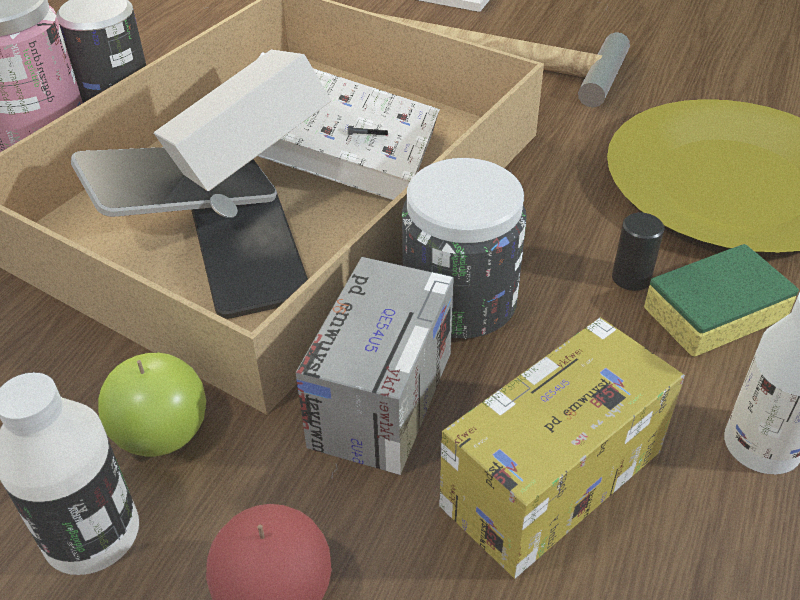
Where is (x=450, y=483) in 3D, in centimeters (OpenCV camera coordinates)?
(3.0, 10.7, 51.3)

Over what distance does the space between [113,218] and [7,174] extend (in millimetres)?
89

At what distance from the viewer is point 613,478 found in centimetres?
53.1

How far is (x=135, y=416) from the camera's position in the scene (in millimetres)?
532

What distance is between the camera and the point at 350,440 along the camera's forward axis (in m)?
0.552

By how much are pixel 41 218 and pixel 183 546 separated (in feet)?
1.171

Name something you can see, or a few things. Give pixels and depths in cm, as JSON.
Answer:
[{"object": "bottle", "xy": [63, 477], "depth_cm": 45.3}, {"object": "bolt", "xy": [366, 131], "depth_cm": 75.8}]

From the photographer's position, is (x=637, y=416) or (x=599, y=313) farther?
(x=599, y=313)

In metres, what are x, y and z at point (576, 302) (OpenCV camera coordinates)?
(0.135, 0.002, 0.670)

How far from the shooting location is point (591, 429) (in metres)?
0.488

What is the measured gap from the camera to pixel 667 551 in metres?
0.519

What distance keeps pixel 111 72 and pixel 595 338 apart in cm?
50.0

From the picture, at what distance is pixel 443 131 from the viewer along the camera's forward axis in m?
0.835

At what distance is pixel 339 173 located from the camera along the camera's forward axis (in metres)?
0.747

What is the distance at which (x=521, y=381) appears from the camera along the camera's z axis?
51.3cm

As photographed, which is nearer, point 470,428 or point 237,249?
point 470,428

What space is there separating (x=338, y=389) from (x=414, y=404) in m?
0.057
